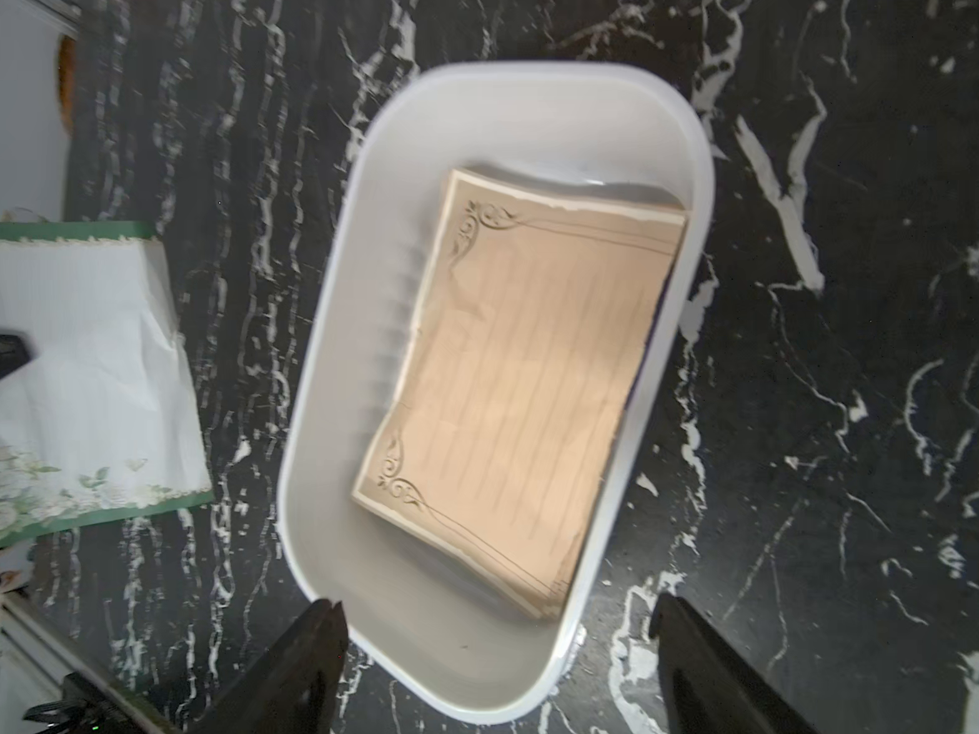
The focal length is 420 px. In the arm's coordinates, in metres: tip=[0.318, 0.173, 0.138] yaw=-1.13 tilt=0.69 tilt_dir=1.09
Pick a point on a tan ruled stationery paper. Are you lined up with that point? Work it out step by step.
Tan ruled stationery paper: at (482, 472)
Where the gripper would land if lowered straight down: (576, 545)
Gap right in the picture ≈ -0.067 m
Gap up in the picture ≈ 0.013 m
Picture right, in the arm's axes = (cos(yaw), sin(yaw)) = (cos(-1.13), sin(-1.13)) = (0.427, -0.904)
Picture up, in the arm's axes = (-sin(yaw), cos(yaw)) = (0.904, 0.427)
Move = gap right × picture right + gap up × picture up = -0.067 × (0.427, -0.904) + 0.013 × (0.904, 0.427) = (-0.017, 0.066) m
New position = tip + move = (0.318, 0.173) + (-0.017, 0.066) = (0.301, 0.239) m
Distance to move = √((-0.017)² + 0.066²) = 0.068 m
Lined up (within 0.02 m)? 0.068 ≥ 0.02, so no
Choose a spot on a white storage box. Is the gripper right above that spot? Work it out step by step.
White storage box: at (577, 123)
Where the gripper would land if lowered straight down: (576, 545)
Gap right in the picture ≈ -0.008 m
Gap up in the picture ≈ 0.166 m
Picture right, in the arm's axes = (cos(yaw), sin(yaw)) = (cos(-1.13), sin(-1.13)) = (0.427, -0.904)
Picture up, in the arm's axes = (-sin(yaw), cos(yaw)) = (0.904, 0.427)
Move = gap right × picture right + gap up × picture up = -0.008 × (0.427, -0.904) + 0.166 × (0.904, 0.427) = (0.147, 0.078) m
New position = tip + move = (0.318, 0.173) + (0.147, 0.078) = (0.465, 0.251) m
Distance to move = √(0.147² + 0.078²) = 0.166 m
Lined up (within 0.02 m)? 0.166 ≥ 0.02, so no
